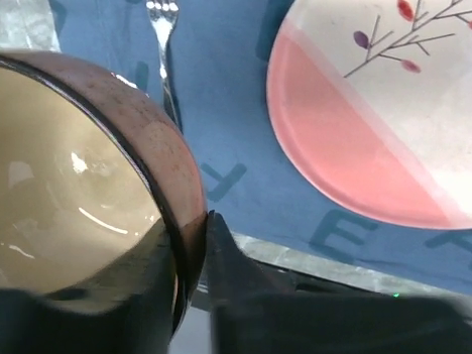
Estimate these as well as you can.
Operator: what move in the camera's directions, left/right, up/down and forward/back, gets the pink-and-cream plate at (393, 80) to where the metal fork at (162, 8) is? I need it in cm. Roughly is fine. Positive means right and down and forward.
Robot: (-15, -6, 3)
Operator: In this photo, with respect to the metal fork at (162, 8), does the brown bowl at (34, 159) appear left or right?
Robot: left
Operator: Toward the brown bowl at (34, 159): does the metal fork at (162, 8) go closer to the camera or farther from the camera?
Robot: closer
